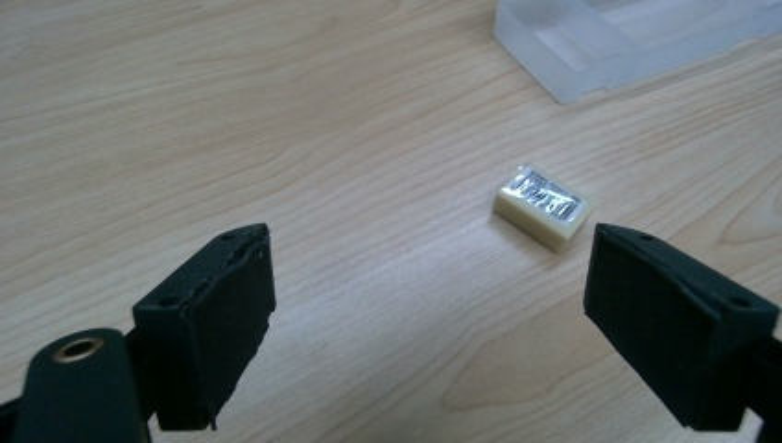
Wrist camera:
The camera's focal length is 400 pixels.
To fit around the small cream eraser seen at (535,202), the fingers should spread 3 cm.
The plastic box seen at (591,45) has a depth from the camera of 22 cm.
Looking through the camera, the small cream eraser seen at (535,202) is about 16 cm away.
